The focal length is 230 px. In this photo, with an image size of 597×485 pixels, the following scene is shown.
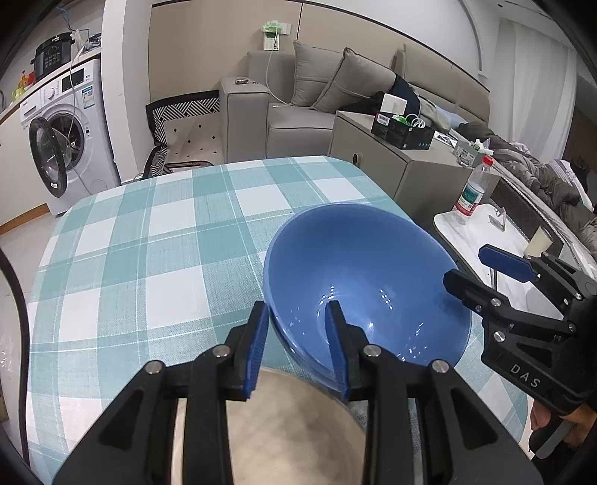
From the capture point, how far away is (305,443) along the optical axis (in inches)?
5.31

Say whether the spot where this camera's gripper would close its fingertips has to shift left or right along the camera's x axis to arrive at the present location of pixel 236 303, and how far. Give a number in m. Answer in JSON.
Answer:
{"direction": "left", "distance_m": 0.066}

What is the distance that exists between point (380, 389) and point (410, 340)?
0.479ft

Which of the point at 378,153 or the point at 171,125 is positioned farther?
the point at 171,125

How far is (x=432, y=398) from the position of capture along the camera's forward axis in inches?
2.05

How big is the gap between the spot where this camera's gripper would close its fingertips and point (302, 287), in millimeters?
57

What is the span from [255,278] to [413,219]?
617 millimetres

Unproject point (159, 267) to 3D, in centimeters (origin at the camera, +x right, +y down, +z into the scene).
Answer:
(-17.6, 2.5, 25.5)

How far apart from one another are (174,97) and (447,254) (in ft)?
5.72

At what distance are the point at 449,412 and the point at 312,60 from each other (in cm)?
157.5

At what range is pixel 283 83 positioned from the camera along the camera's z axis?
1251 millimetres

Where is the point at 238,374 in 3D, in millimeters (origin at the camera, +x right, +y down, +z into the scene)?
(-20, 43, 69)

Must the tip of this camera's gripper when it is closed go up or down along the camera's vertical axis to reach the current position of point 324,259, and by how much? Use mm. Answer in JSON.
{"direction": "up", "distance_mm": 24}

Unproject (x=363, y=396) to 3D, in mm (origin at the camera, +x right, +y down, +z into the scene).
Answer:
(23, 51, 64)

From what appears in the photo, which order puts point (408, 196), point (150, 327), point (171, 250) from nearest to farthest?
point (150, 327) → point (171, 250) → point (408, 196)

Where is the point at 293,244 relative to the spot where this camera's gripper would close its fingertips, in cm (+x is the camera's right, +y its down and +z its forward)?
(-0.3, -3.8, 5.1)

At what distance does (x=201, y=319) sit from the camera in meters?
0.22

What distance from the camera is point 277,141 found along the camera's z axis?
96.8cm

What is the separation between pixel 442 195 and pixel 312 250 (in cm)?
67.4

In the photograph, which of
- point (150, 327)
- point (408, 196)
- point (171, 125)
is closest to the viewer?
point (150, 327)

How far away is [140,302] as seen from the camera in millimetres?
217

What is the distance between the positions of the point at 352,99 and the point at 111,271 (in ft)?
4.48

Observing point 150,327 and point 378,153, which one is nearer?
point 150,327

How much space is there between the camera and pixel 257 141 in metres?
0.95

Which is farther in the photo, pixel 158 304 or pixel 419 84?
pixel 419 84

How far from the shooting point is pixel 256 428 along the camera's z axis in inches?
5.60

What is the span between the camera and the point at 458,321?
0.14 m
